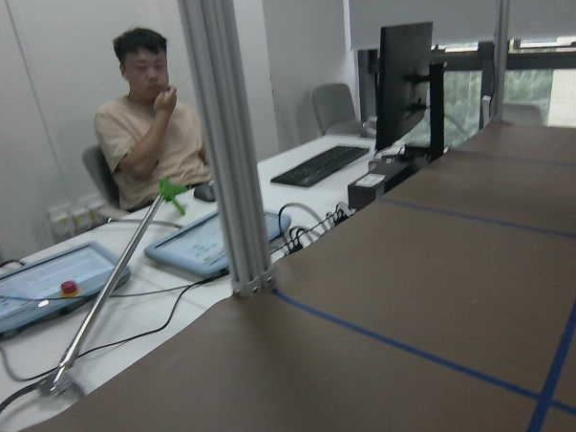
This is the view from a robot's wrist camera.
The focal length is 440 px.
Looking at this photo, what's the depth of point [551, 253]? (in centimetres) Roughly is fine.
about 75 centimetres
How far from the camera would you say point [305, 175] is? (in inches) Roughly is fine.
about 62 inches
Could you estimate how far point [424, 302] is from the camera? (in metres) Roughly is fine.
about 0.65 metres
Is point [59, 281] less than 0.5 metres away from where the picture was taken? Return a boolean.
false
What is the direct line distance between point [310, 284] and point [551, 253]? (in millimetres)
about 411 millimetres
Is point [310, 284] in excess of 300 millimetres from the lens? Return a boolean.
true
